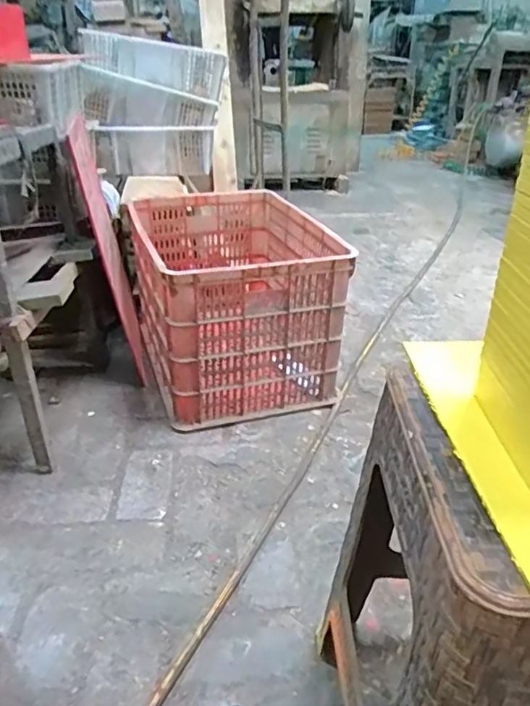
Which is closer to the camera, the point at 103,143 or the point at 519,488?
the point at 519,488

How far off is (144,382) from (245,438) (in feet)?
1.15

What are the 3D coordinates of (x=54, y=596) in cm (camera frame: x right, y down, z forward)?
(-33.2, 38.4, 86.4)

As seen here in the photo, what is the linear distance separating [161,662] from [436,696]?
0.53 meters

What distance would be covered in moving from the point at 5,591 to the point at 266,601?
414mm

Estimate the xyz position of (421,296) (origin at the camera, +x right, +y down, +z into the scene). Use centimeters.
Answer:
(55.7, -20.3, 195.8)

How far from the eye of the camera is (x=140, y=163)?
6.655 ft

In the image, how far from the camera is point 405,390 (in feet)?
1.63

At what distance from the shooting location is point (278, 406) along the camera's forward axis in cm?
131.0

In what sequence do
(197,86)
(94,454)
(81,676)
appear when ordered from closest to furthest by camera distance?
(81,676)
(94,454)
(197,86)

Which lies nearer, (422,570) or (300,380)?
(422,570)

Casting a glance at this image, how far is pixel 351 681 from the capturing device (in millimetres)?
583

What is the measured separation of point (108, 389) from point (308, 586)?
741mm

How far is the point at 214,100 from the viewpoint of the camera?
6.529 feet

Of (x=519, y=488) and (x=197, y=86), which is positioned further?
(x=197, y=86)

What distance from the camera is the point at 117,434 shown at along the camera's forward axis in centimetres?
123.0

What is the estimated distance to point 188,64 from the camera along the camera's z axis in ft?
6.15

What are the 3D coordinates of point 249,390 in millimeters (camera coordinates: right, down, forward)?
(-36, 85, 1256)

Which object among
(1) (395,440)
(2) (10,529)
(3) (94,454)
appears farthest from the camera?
(3) (94,454)

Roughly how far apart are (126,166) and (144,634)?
1.70 meters

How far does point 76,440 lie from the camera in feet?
3.93

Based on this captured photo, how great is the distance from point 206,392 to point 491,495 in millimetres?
877

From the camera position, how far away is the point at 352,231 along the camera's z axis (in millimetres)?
2676
